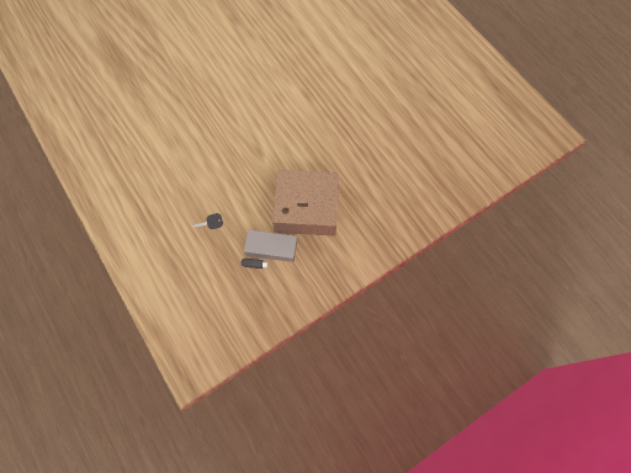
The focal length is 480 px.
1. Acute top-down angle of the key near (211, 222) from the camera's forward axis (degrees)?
~78 degrees
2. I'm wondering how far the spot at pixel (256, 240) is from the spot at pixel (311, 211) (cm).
~9.1 cm
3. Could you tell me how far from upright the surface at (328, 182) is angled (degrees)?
~90 degrees
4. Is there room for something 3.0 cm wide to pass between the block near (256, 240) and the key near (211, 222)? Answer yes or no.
Yes
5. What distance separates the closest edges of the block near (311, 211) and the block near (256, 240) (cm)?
~0.8 cm
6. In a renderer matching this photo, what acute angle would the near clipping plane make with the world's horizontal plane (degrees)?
~20 degrees
